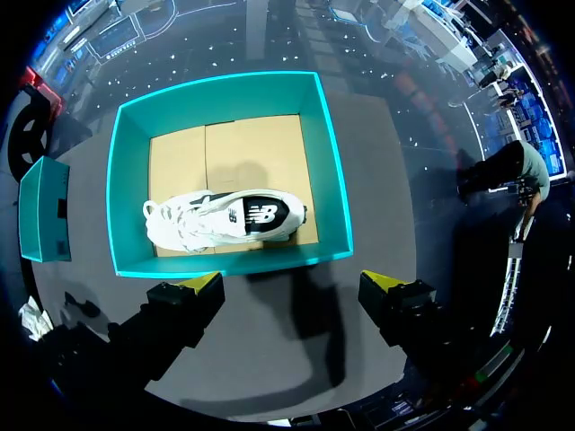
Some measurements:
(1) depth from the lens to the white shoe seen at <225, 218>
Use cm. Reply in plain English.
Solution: Along the camera's viewing axis, the white shoe seen at <225, 218> is 26.3 cm out.
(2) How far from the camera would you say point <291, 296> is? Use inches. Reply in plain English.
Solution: Along the camera's viewing axis, point <291, 296> is 14.4 in out.
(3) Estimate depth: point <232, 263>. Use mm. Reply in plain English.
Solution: The estimated depth of point <232, 263> from the camera is 259 mm.
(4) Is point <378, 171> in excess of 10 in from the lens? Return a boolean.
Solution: True
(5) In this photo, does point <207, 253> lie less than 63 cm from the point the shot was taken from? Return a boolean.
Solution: True
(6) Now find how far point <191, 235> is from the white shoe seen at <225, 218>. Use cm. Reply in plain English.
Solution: From the white shoe seen at <225, 218> to point <191, 235> it is 6.9 cm.
